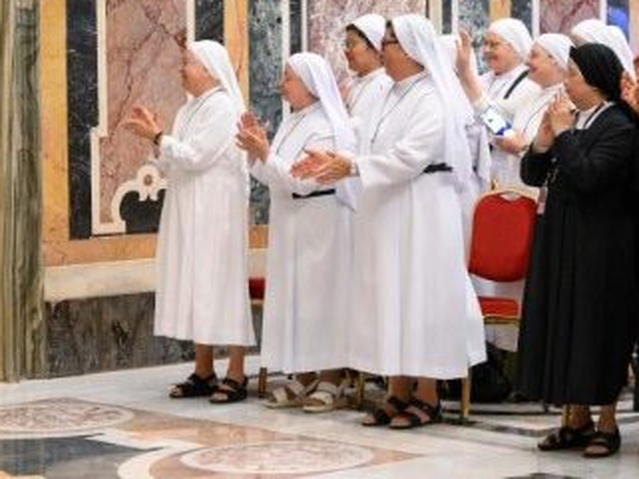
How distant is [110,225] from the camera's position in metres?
11.4

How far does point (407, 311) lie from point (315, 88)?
3.94 feet

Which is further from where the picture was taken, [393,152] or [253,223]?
[253,223]

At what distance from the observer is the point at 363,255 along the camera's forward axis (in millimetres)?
9749

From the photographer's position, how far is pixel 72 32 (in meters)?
11.2

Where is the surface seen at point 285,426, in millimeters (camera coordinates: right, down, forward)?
(-138, 765, 9742)

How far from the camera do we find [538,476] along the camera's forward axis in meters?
8.47

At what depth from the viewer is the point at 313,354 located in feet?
33.2

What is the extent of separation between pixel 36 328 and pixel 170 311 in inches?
35.6

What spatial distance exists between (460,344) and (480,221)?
75cm

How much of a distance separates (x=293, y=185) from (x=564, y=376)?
5.50 ft

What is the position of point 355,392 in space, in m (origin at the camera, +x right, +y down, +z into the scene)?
(0.16, 0.68, 10.52)

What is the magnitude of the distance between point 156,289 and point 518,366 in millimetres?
2538

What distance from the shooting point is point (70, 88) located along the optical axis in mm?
11243

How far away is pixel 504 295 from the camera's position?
1023 cm

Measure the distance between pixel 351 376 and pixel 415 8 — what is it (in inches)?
107

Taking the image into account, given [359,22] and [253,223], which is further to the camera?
[253,223]

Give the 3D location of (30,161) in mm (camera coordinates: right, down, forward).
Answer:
(-1343, -361, 11107)

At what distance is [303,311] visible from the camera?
33.2 ft

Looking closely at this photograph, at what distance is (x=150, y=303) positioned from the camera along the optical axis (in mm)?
11544

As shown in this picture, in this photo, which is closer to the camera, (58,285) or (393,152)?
(393,152)
